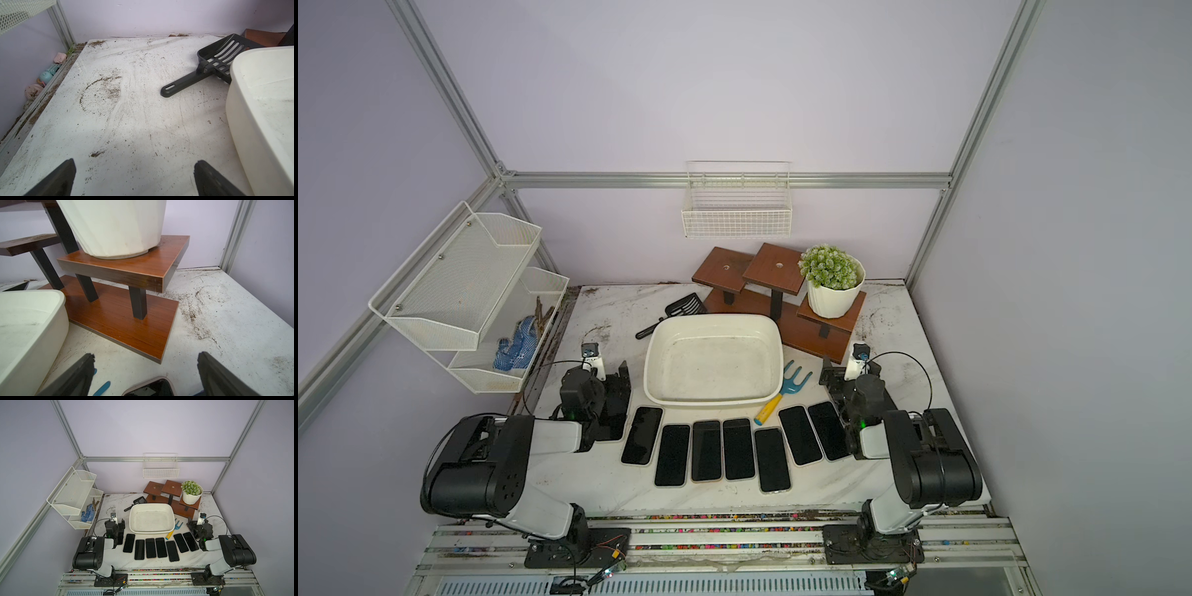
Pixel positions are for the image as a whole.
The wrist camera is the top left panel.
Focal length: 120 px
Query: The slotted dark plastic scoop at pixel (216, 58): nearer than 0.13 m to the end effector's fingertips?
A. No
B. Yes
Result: A
